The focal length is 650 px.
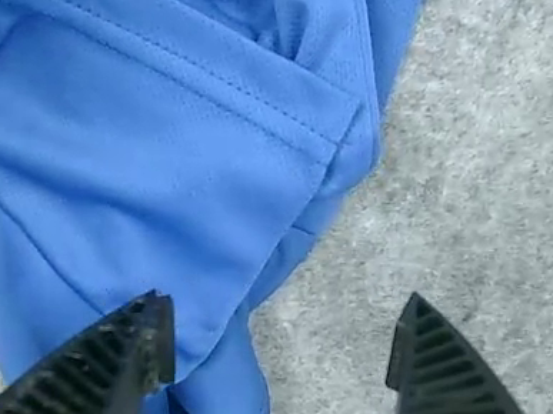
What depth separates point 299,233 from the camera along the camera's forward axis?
0.214m

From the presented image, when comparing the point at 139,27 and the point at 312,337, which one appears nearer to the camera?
the point at 139,27

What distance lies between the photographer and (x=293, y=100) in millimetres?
167

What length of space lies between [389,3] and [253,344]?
0.131 meters

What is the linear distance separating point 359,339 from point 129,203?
114 millimetres

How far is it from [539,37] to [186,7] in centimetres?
11.6

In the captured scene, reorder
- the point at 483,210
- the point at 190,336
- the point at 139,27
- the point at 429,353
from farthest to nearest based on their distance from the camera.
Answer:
the point at 483,210 → the point at 190,336 → the point at 139,27 → the point at 429,353

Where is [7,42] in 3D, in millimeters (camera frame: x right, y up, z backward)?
(-70, 43, -166)

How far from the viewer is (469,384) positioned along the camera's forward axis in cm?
10.3

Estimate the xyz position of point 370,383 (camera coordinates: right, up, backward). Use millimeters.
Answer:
(37, -70, -261)

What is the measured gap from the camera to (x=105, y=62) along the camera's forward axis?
16.5cm

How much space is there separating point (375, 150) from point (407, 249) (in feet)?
0.223

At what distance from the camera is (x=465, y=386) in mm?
103

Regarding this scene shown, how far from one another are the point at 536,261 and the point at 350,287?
6.6 centimetres

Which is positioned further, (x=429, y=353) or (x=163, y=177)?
(x=163, y=177)

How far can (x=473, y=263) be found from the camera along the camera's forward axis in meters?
0.241

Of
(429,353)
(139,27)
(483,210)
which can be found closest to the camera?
(429,353)

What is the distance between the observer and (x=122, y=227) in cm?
18.6

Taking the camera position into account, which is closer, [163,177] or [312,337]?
[163,177]

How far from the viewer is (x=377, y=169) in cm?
22.4

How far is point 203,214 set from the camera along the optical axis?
0.591 ft

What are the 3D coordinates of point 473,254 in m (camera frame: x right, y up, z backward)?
(0.070, -0.017, -0.240)

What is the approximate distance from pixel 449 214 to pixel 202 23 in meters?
0.116
